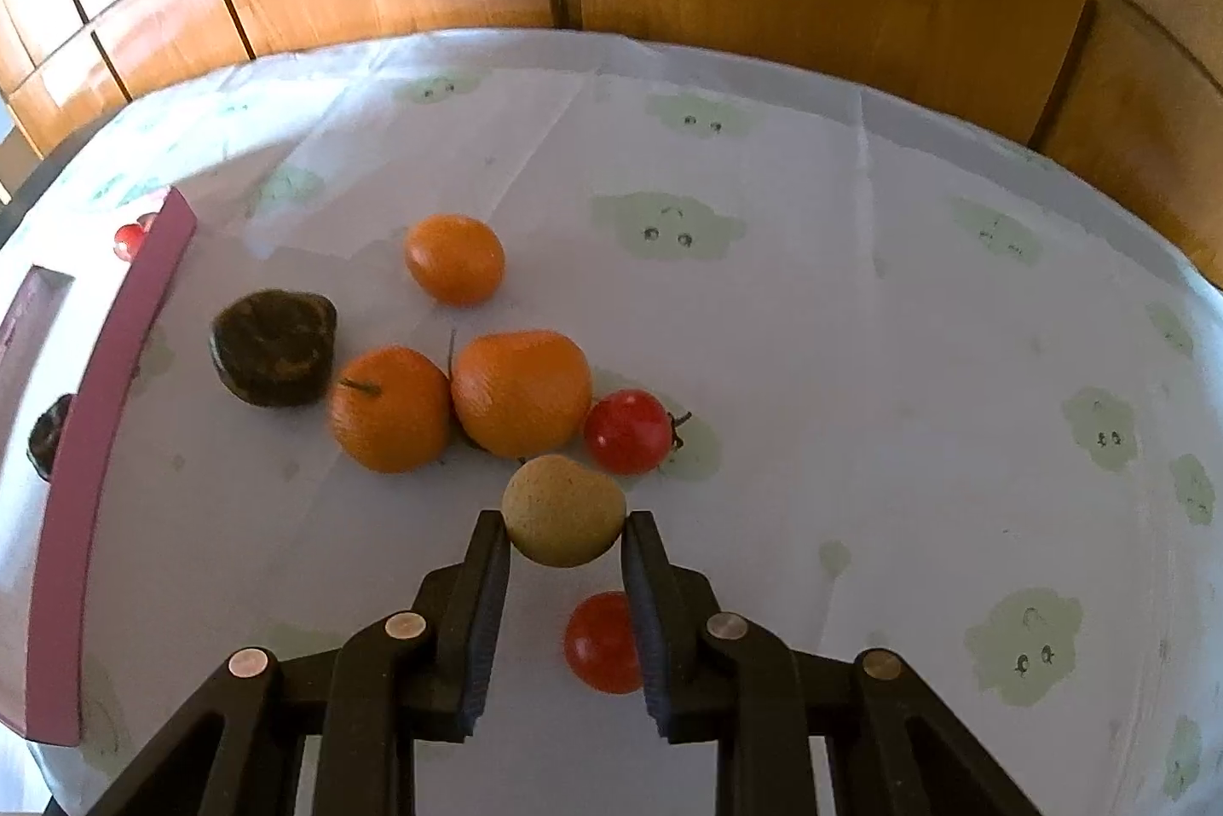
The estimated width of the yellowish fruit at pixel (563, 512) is 1.0 in.
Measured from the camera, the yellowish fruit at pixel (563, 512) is 4.1 in away.
